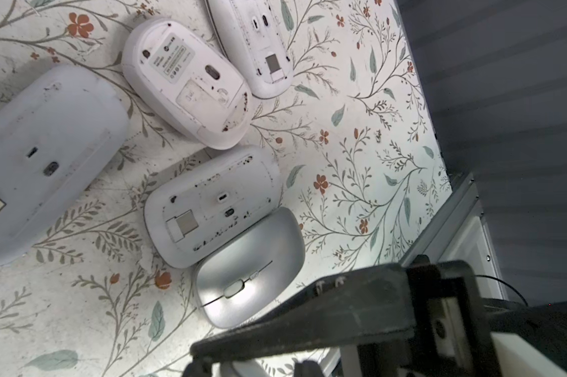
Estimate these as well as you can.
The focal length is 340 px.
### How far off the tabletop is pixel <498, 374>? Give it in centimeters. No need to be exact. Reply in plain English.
Its height is 18cm.

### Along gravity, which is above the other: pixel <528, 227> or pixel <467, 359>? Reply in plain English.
Pixel <467, 359> is higher.

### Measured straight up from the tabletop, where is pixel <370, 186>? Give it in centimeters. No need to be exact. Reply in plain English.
It's 0cm up.

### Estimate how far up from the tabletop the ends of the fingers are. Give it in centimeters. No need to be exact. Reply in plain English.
I'd estimate 15cm.

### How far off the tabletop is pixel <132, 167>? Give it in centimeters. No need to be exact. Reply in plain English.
It's 0cm up.

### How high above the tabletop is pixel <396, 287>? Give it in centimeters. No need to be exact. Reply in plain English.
Its height is 16cm.

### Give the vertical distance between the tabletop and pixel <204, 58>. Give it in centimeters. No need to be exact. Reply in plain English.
It's 3cm up.

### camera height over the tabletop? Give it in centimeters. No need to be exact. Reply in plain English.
The camera is at 23cm.

